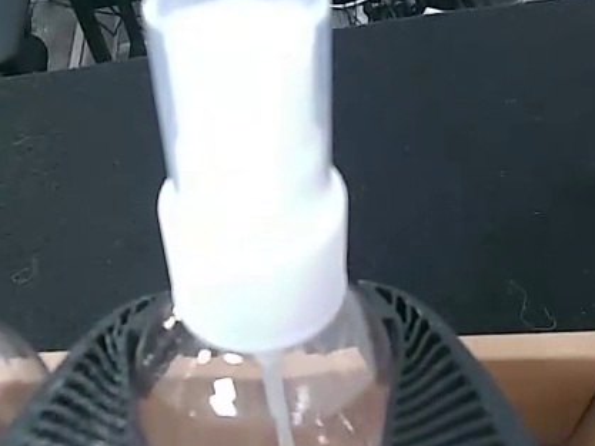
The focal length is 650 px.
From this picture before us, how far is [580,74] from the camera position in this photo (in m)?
0.286

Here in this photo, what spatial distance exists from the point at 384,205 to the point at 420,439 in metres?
0.172

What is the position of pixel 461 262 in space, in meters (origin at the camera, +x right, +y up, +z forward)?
(0.061, -0.015, 0.241)

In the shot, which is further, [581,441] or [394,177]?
[394,177]

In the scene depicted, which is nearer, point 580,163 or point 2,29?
point 580,163

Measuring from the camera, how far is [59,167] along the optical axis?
27.7cm

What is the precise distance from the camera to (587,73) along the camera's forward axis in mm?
286

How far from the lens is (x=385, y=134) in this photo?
0.926 ft

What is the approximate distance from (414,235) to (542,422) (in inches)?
3.42

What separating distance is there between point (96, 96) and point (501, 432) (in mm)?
259

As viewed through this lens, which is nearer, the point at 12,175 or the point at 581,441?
the point at 581,441

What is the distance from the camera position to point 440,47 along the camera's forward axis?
1.013 feet

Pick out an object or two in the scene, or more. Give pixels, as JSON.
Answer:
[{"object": "capped spray bottle", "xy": [244, 166]}]

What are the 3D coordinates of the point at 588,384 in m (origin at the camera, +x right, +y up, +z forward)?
(0.077, -0.042, 0.170)

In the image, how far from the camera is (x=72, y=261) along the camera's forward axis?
249 mm

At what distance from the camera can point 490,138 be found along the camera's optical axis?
10.77 inches

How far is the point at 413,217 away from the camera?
25.5 centimetres
